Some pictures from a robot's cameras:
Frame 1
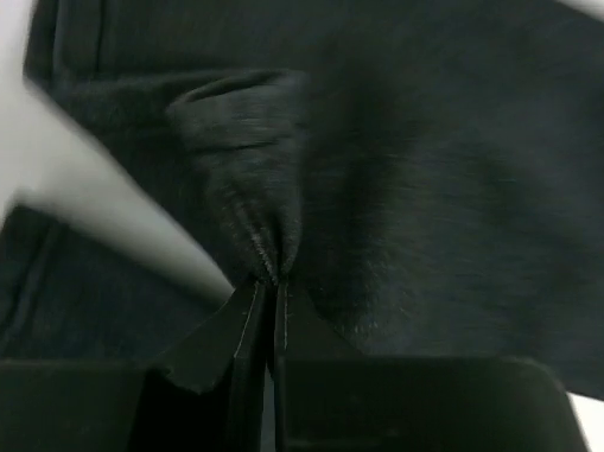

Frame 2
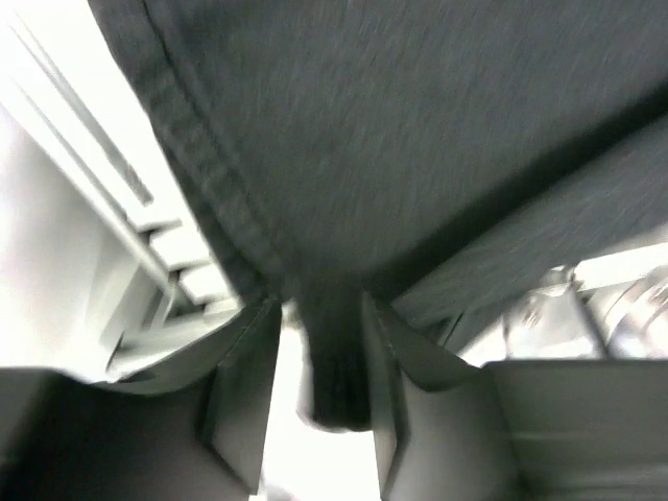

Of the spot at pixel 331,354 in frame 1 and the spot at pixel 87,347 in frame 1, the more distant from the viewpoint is the spot at pixel 87,347 in frame 1.
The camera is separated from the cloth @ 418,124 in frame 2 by 147mm.
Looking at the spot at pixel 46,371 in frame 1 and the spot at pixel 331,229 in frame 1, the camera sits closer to the spot at pixel 46,371 in frame 1.
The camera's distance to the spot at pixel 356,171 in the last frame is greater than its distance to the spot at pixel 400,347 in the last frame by 64mm.
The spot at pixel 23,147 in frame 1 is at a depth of 159mm.
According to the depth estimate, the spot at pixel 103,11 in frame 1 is 154mm from the camera.
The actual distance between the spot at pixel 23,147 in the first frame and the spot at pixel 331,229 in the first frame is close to 113mm.
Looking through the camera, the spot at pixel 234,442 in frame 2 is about 87mm away.
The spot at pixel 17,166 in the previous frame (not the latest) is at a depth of 160mm.
